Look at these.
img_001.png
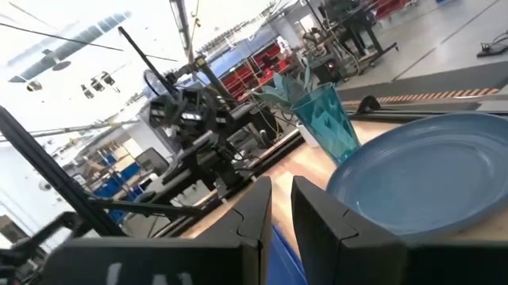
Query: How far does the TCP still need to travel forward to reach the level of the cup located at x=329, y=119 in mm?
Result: approx. 374 mm
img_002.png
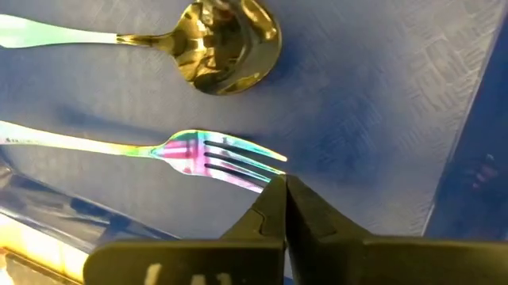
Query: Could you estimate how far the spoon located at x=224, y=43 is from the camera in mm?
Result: approx. 107 mm
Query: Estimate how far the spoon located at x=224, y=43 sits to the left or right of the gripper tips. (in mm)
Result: 24 mm left
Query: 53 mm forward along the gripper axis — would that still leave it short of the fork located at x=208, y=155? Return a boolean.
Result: false
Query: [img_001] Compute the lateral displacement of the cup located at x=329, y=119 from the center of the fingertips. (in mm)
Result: 126 mm right
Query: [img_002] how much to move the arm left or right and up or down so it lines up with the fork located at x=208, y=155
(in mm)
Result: 35 mm left, 4 mm up
